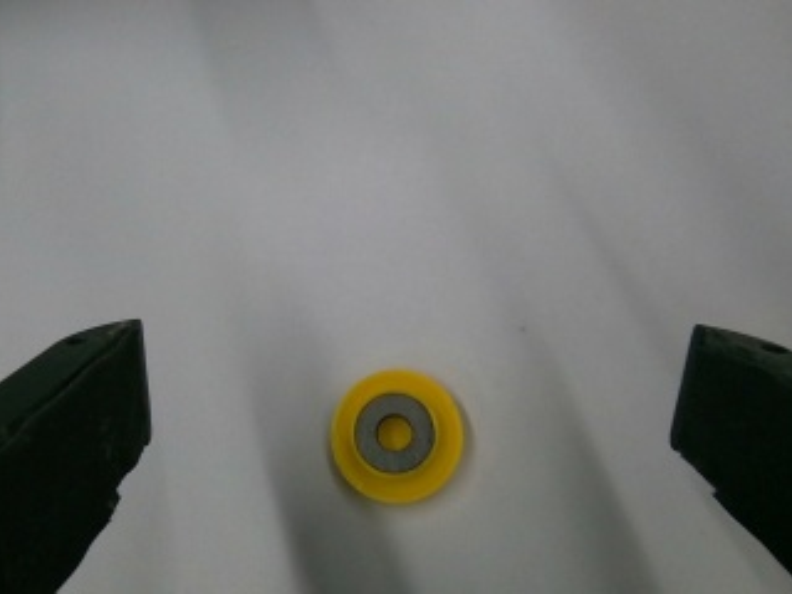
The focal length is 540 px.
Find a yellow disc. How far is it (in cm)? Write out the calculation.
Location: (389, 488)
Opposite edges: (397, 370), (397, 501)
Apparent size = 501 − 370 = 131 px
Real size ≈ 2.9 cm
Distance = focal length × real size / apparent size = 540 × 2.9 / 131 = 12.0 cm
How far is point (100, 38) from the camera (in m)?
0.193
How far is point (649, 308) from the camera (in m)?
0.130
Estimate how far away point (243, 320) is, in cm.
14.3
